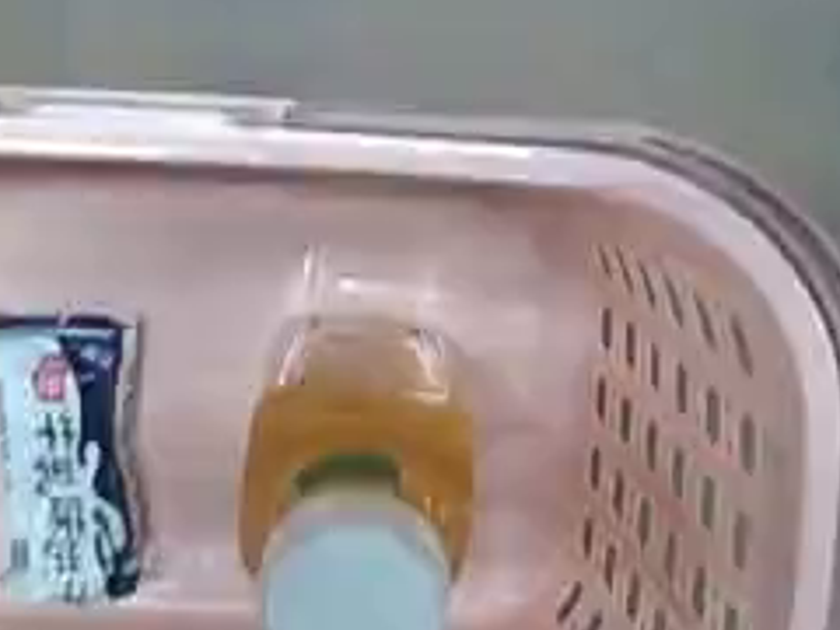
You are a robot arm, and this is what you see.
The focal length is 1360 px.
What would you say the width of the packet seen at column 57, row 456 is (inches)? The width of the packet seen at column 57, row 456 is 1.6 inches.
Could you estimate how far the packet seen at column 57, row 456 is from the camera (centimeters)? In camera coordinates, the packet seen at column 57, row 456 has a depth of 41.5 centimeters.
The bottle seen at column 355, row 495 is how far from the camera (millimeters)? The bottle seen at column 355, row 495 sits 288 millimeters from the camera.
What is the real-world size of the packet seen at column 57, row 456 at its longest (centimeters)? The longest visible dimension of the packet seen at column 57, row 456 is 8.9 centimeters.
